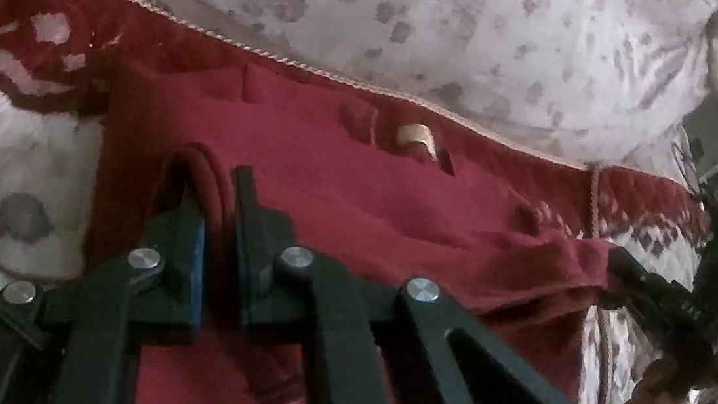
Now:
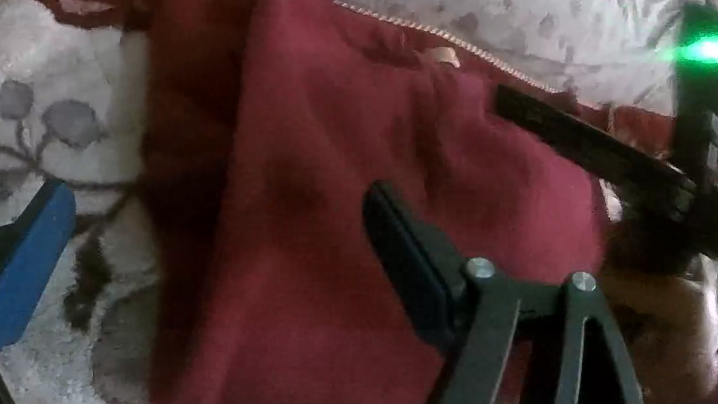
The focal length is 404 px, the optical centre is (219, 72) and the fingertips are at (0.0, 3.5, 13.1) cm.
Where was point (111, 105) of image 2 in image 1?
[60, 199]
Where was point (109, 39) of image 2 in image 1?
[63, 126]
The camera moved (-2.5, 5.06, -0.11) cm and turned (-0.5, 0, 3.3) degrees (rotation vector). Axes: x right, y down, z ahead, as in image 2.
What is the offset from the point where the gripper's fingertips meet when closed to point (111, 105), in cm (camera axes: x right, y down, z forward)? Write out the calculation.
Match in image 1: (60, 199)
Lens distortion: too large to triangulate
Estimated depth ≈ 18.3 cm
Right of the camera ≈ -5.0 cm
Down from the camera ≈ 1.6 cm
Offset = (right, down, depth) - fingertips = (-5.0, 1.6, 18.3) - (0.0, 3.5, 13.1) = (-5.0, -1.9, 5.2) cm
If I closed now, would that point be between the fingertips? no
